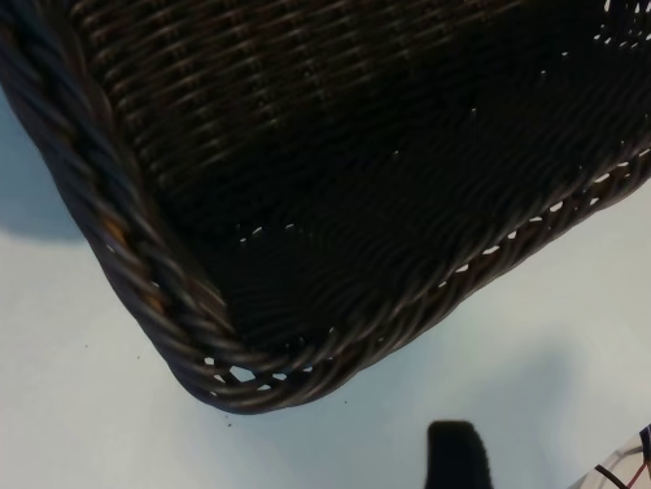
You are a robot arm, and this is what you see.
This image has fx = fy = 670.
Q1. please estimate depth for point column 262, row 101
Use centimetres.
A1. 20.8

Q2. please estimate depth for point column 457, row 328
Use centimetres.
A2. 27.8

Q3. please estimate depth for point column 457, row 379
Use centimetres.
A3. 28.5

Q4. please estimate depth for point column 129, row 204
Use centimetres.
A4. 14.2

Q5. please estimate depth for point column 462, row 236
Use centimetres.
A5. 18.1

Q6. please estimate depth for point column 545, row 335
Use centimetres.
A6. 30.6

